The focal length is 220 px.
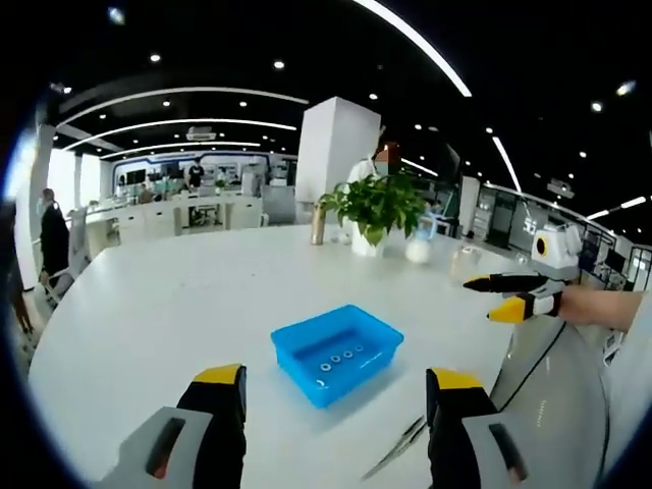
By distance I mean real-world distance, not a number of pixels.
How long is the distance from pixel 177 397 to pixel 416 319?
0.484 m

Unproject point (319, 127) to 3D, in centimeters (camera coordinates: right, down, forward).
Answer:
(-31.1, -217.7, 289.4)

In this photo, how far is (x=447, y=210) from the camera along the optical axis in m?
1.819

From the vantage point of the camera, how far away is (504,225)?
14.129 feet

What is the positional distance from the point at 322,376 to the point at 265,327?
152mm

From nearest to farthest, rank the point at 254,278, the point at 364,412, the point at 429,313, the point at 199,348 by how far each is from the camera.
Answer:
the point at 364,412 < the point at 199,348 < the point at 429,313 < the point at 254,278

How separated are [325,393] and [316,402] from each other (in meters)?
0.027

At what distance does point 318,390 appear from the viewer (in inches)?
8.55

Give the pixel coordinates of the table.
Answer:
[154, 317]

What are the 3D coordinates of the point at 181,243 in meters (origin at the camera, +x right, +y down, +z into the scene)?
(-0.677, -0.092, 0.743)

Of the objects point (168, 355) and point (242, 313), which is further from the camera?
point (242, 313)

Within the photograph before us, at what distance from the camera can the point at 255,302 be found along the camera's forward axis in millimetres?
451

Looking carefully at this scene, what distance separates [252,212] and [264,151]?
3252 millimetres

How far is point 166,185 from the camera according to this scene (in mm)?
3595

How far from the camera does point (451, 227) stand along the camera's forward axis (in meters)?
2.039

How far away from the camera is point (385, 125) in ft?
11.645

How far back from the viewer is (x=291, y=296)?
0.495 metres

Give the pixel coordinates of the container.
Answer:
(362,371)
